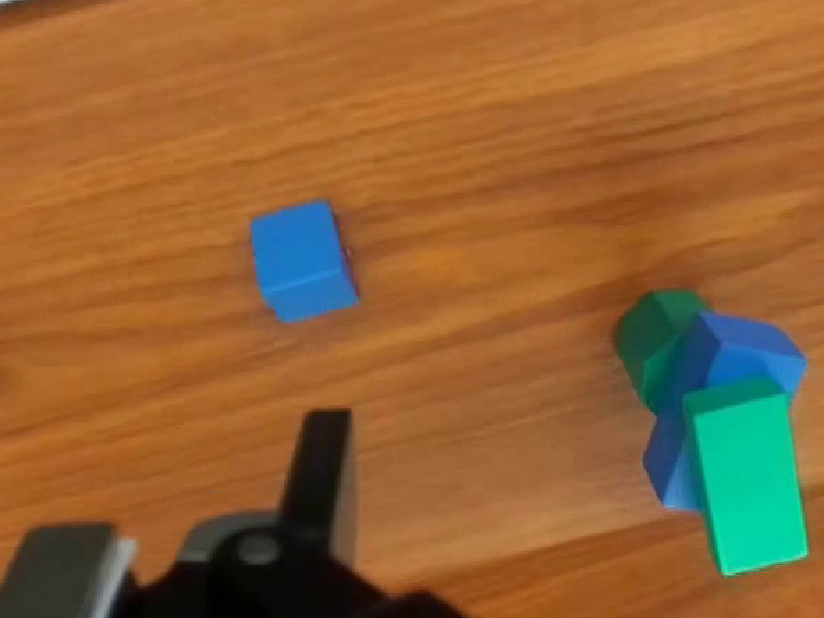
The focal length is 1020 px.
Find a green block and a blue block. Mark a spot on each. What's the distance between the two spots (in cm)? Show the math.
Green block: at (737, 412), depth ≈ 30.9 cm
Blue block: at (298, 255), depth ≈ 35.5 cm
Difference in the image plane ≈ 14.9 cm
Depth difference = 35.5 - 30.9 = 4.6 cm
Distance = √(difference in the image plane² + depth difference²) = √(14.9² + 4.6²) = 15.6 cm
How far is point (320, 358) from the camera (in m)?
0.38
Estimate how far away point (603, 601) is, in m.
0.43
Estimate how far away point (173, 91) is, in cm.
35.1
